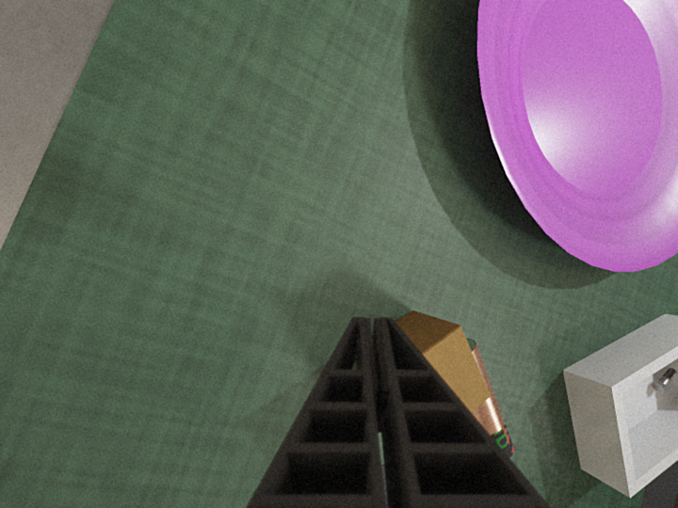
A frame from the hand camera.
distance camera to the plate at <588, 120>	222 millimeters
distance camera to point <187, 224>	145 millimeters
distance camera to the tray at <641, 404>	250 millimeters
